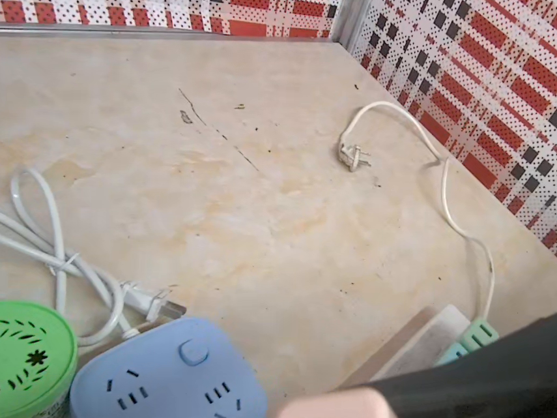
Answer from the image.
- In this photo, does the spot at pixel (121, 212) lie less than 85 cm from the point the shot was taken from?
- yep
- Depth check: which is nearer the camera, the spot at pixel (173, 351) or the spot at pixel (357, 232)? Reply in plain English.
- In this photo, of the spot at pixel (173, 351) and the spot at pixel (357, 232), the one closer to the camera is the spot at pixel (173, 351).
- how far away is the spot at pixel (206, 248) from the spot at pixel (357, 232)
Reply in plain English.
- Straight-line distance, the spot at pixel (357, 232) to the spot at pixel (206, 248): 16.6 cm.
